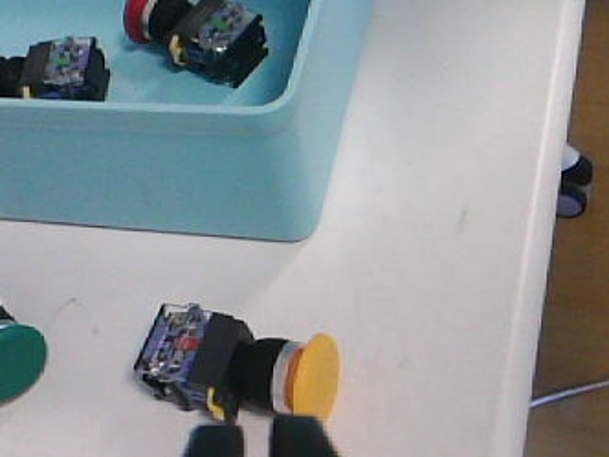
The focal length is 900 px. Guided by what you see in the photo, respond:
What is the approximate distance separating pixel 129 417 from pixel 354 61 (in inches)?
8.04

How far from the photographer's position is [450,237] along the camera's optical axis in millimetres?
398

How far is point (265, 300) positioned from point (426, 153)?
104 millimetres

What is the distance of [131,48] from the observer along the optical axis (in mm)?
494

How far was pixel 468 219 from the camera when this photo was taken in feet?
1.32

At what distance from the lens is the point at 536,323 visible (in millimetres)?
373

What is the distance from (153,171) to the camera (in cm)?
37.1

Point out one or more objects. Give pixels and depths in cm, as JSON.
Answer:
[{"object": "yellow button", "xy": [244, 362], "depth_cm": 33.4}]

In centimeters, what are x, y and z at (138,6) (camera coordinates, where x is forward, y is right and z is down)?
(47.5, -8.9, -11.9)

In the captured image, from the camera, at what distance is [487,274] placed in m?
0.39

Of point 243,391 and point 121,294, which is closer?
point 243,391

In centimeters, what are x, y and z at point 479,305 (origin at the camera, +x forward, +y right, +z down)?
(37.9, 7.3, 3.2)

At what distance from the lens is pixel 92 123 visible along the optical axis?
34.8 centimetres

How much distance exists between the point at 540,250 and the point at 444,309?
4.9 centimetres

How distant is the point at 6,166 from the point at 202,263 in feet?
0.32

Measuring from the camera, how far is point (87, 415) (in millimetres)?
386

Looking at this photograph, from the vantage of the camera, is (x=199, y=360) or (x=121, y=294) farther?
(x=121, y=294)

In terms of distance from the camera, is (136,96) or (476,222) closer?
(476,222)
